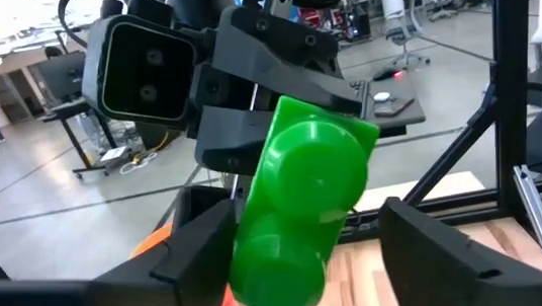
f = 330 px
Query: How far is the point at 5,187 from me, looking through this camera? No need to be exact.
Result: 197 in.
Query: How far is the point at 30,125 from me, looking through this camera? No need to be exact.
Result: 244 in.
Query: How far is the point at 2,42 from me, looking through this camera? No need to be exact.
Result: 182 in.
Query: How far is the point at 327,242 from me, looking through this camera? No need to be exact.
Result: 3 in.
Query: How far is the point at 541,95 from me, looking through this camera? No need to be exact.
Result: 65 in.
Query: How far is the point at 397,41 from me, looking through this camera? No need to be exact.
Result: 229 in.
